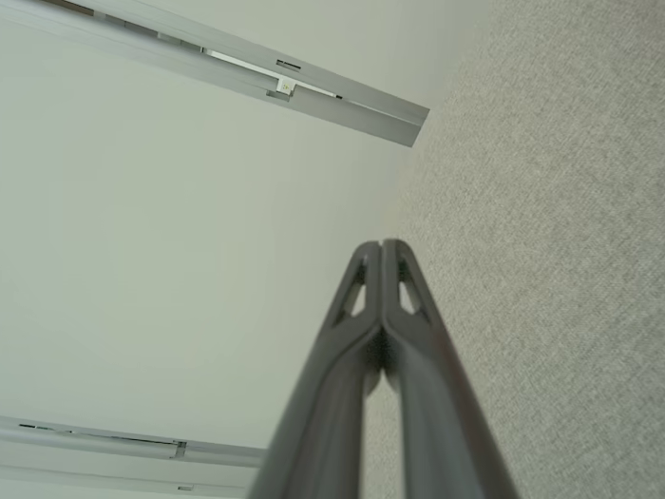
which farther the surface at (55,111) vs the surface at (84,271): the surface at (84,271)
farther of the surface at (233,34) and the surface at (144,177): the surface at (144,177)
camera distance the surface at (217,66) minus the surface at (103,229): -180 millimeters
